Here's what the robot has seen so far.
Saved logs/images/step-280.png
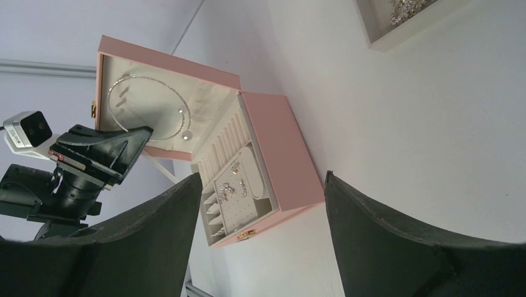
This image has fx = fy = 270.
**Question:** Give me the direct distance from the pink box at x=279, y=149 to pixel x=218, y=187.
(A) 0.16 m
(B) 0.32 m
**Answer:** (A) 0.16 m

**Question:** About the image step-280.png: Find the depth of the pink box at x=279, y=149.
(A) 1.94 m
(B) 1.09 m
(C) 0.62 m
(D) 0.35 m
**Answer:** (D) 0.35 m

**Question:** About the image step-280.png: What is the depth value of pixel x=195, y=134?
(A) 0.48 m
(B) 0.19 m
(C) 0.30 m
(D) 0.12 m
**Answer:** (A) 0.48 m

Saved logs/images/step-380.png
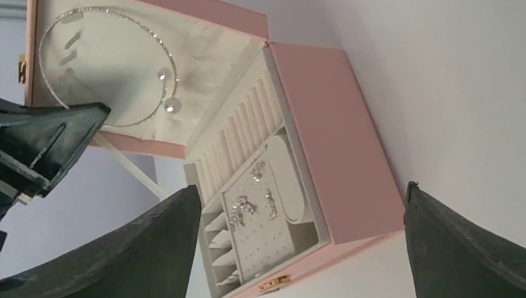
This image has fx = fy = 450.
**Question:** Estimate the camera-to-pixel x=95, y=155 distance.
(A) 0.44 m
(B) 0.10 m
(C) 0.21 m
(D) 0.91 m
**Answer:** (D) 0.91 m

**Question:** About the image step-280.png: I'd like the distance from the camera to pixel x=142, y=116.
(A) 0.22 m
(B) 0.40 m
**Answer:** (B) 0.40 m

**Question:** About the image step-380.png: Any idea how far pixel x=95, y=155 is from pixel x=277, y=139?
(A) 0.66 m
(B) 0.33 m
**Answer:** (A) 0.66 m

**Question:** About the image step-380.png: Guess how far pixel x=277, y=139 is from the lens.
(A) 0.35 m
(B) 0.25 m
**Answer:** (A) 0.35 m

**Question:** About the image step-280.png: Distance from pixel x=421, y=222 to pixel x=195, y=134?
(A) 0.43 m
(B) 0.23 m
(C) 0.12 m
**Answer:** (A) 0.43 m

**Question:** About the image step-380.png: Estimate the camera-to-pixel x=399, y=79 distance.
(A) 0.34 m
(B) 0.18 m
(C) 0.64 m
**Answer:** (A) 0.34 m

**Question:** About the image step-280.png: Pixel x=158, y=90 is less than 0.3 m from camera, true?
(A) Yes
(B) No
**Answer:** (B) No

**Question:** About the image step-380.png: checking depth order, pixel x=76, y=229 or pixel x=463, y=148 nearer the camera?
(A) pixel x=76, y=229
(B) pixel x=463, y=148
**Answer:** (B) pixel x=463, y=148

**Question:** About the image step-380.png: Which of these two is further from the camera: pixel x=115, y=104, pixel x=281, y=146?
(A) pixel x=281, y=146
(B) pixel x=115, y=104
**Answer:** (B) pixel x=115, y=104

